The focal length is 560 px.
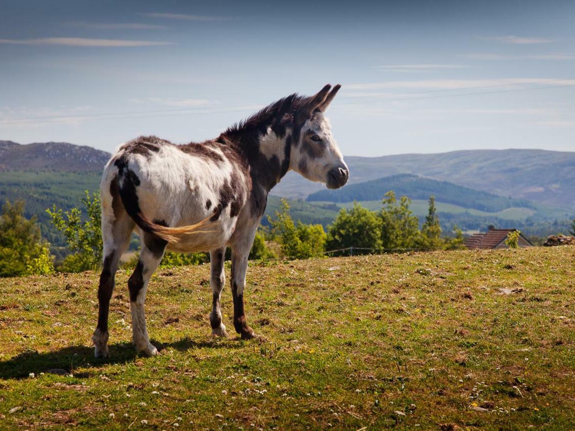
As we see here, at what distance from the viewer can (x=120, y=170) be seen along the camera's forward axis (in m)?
8.43

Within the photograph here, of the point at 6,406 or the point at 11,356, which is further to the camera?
the point at 11,356

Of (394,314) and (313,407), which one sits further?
(394,314)

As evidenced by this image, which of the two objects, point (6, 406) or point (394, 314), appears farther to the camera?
point (394, 314)

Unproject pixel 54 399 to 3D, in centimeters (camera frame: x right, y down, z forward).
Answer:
(-309, 244, 751)

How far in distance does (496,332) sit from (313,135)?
5.66m

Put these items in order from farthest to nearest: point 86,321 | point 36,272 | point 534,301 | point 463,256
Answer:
point 36,272
point 463,256
point 534,301
point 86,321

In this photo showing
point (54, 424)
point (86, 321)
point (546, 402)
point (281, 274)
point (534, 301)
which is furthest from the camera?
point (281, 274)

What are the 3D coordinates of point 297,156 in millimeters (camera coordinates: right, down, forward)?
(212, -1242, 11834)

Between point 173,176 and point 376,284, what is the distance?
892 cm

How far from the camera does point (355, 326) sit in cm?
1234

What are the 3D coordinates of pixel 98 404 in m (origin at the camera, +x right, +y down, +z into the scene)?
(-2.48, 2.50, 7.47)

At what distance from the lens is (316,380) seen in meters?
8.87

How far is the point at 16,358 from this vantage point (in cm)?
913

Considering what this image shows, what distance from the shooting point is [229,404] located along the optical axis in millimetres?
7739

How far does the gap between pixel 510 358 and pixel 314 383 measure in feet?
13.0

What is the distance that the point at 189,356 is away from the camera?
9673 millimetres

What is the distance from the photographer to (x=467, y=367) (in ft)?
32.2

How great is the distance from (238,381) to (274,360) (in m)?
1.19

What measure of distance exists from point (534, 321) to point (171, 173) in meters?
8.77

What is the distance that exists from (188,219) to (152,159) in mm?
1126

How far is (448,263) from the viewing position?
19.2 m

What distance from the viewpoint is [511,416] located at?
7805 millimetres
